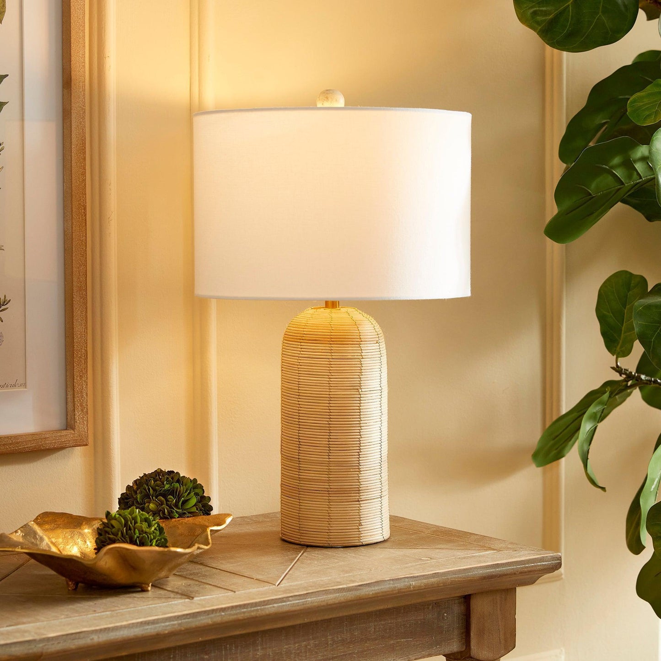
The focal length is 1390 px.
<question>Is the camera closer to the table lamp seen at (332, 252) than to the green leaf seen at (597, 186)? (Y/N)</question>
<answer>Y</answer>
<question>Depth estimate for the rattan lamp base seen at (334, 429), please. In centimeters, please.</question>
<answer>about 177.8 cm</answer>
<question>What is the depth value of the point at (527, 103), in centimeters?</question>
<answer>about 226.0 cm</answer>
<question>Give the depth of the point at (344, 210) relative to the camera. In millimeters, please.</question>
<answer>about 1680 mm</answer>
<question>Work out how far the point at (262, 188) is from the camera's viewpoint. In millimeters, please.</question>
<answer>about 1691 mm</answer>
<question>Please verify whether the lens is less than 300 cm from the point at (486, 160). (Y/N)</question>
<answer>Y</answer>
